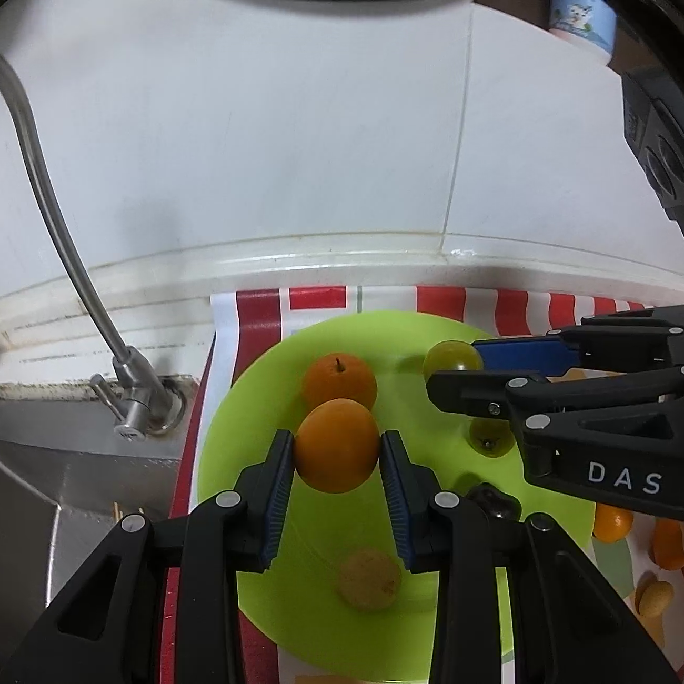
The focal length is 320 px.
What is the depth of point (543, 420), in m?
0.069
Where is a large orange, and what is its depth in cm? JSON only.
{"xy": [335, 445], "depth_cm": 10.4}
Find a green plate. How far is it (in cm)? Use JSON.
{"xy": [292, 602], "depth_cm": 10.8}
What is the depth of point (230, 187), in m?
0.185
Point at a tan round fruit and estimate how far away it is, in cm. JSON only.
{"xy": [368, 575], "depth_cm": 10.6}
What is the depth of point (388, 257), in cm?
22.9
